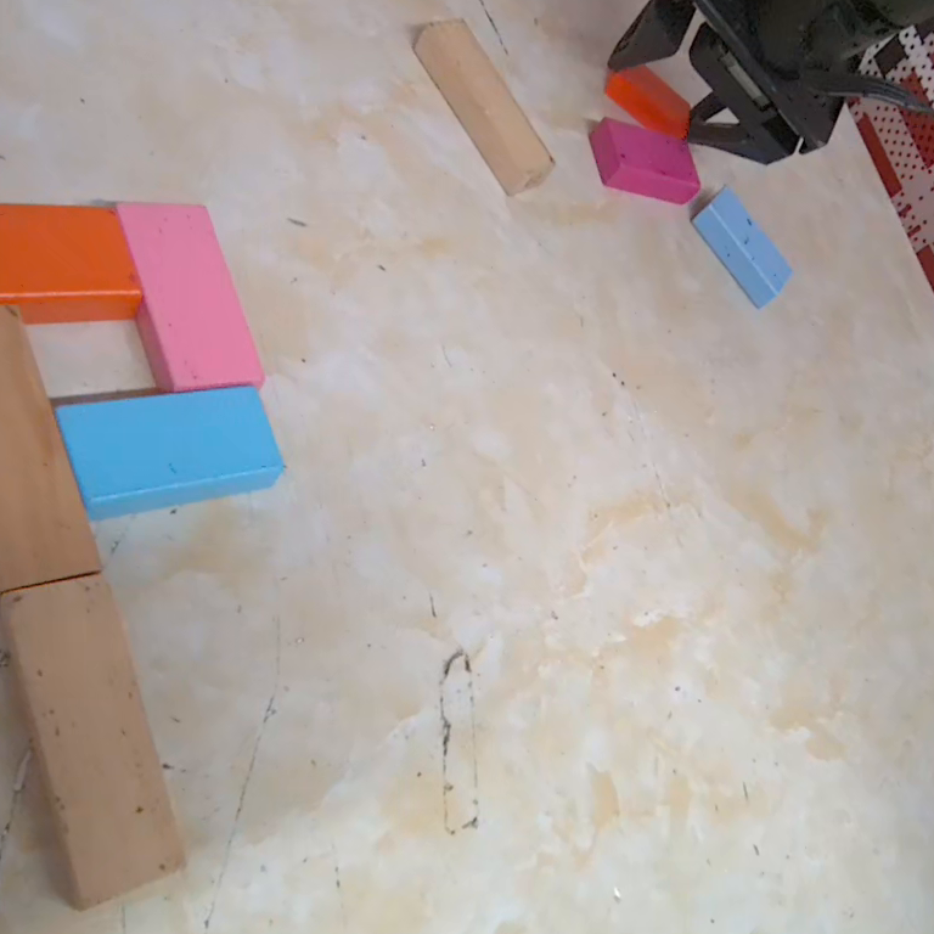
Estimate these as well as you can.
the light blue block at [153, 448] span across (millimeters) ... 31
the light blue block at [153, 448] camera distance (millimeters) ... 235
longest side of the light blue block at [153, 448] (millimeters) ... 56
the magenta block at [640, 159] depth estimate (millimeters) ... 418
